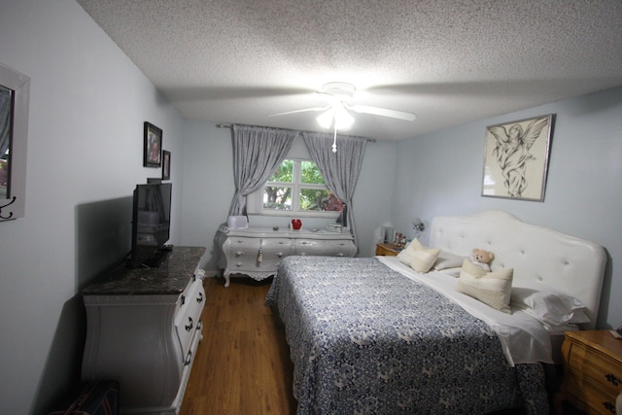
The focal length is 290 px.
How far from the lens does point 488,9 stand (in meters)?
1.32

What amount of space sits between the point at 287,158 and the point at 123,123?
2.65 m

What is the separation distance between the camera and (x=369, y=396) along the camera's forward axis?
5.46 ft

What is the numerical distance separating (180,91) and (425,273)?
10.0 feet

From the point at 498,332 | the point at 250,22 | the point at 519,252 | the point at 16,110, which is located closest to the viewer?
the point at 16,110

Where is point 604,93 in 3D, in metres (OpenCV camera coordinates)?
(2.18, -0.84, 2.15)

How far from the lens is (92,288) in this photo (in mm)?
1585

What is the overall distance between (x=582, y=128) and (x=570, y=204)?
60 cm

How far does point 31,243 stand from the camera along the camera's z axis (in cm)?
125

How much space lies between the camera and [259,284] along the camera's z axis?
14.0ft

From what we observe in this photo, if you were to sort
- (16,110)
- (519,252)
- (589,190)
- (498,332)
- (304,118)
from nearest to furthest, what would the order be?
(16,110), (498,332), (589,190), (519,252), (304,118)

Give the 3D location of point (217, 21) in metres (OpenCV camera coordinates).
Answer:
(-0.50, -0.99, 1.55)

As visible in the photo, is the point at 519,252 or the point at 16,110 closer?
the point at 16,110

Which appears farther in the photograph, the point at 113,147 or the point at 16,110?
the point at 113,147

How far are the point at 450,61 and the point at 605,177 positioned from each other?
1.46 metres

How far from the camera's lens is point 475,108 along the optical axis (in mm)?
2820

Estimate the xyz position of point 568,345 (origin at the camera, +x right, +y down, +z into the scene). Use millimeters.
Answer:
(1672, 897, 1886)

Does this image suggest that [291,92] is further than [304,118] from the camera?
No

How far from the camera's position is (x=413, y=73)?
6.73ft

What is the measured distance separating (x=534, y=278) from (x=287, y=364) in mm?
2184

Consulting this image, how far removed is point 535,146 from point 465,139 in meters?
0.91

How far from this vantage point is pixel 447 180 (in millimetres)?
3697

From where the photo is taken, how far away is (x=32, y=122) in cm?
122
